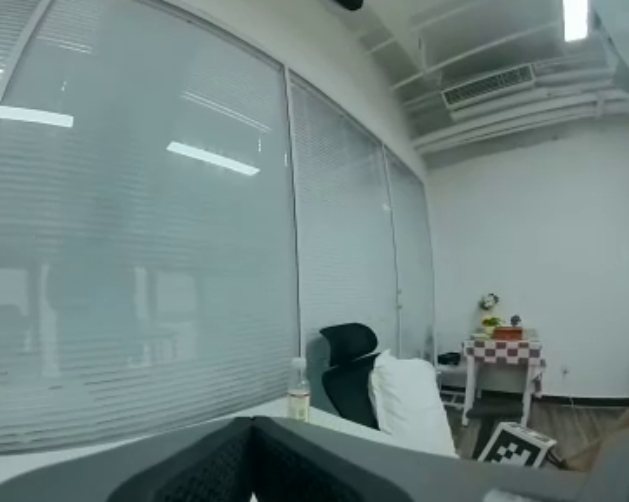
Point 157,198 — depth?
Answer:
About 0.65 m
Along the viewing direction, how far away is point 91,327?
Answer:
About 0.46 m
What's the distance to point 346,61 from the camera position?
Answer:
About 1.79 m
